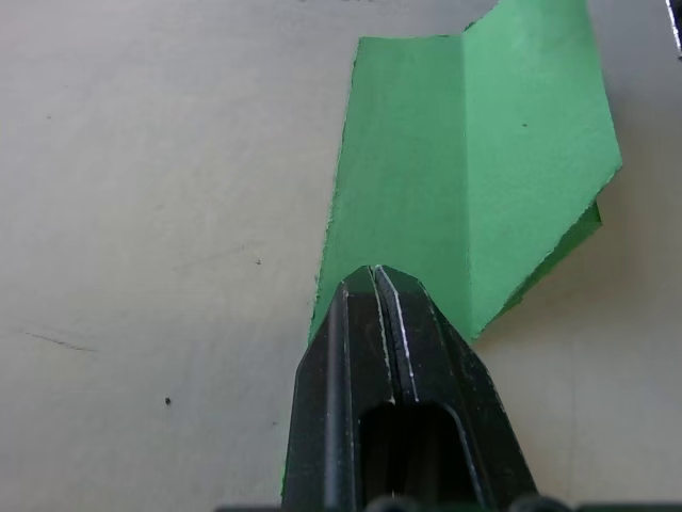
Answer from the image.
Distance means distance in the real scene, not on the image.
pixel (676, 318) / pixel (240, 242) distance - 11.2 centimeters
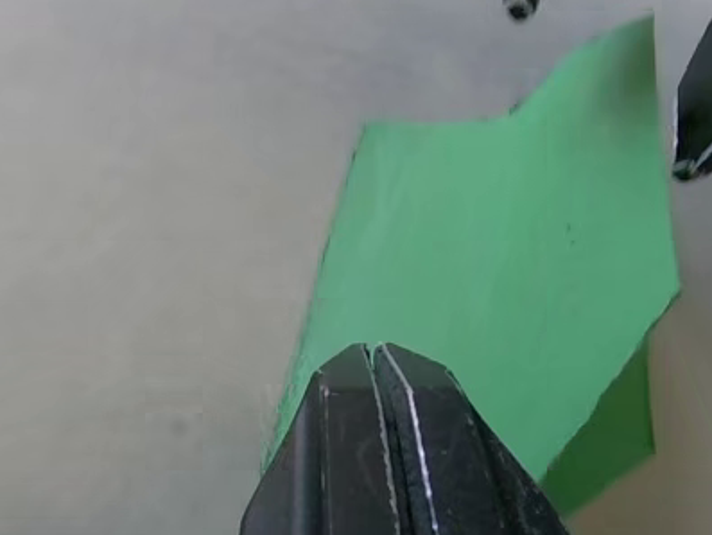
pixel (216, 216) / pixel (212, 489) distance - 6.6 centimeters
